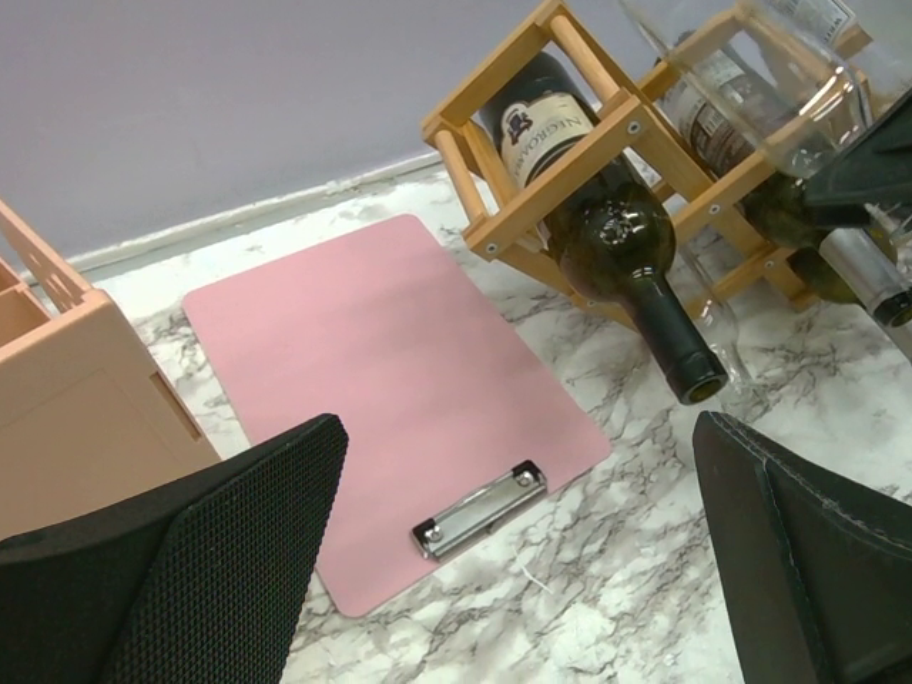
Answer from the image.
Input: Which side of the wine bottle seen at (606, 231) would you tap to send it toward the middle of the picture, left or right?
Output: right
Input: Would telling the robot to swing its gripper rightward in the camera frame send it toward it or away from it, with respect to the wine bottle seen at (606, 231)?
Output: toward it
